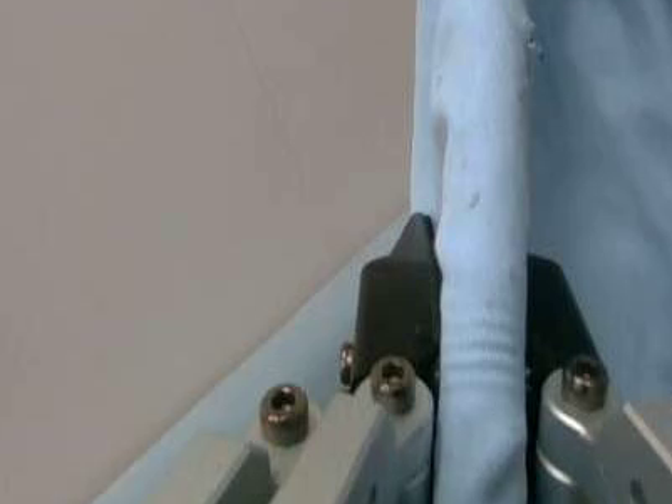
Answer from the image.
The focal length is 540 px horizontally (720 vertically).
Input: How far is the surface at (x=284, y=36) located from the surface at (x=330, y=81), in millimetres? Digits only.
Output: 70
Input: In this photo, does the surface at (x=284, y=36) lie less than 1000 millimetres from the point the shot was taken from?
Output: yep
Input: Work out how far the surface at (x=158, y=49) is from the camera's viewpoint. Use millimetres. Digits only.
Output: 628
Input: i need the depth for the surface at (x=330, y=81)
Use millimetres. Digits only.
Output: 700
Input: What's the length of the vector from the surface at (x=156, y=349) to the surface at (x=24, y=302), in millimetres? Digits only.
Output: 130
Input: I'd like the distance from the camera to the surface at (x=24, y=302). Use millimetres. Digits only.
Output: 583
